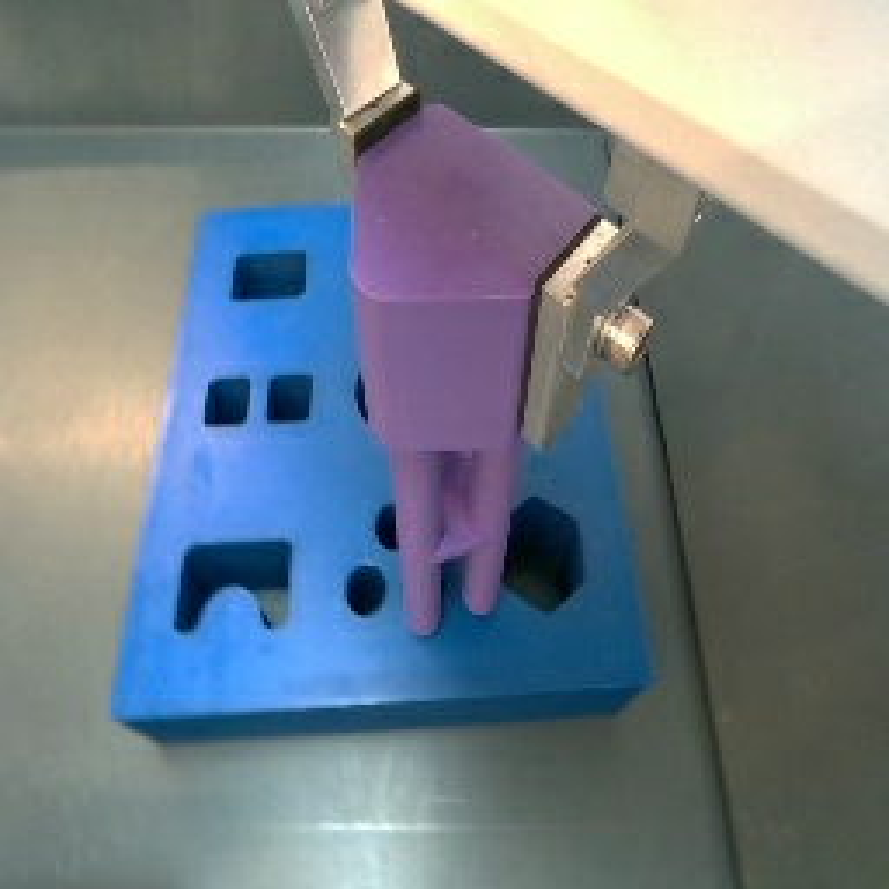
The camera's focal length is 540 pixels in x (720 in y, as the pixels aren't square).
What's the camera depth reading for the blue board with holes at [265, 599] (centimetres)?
28.1 cm
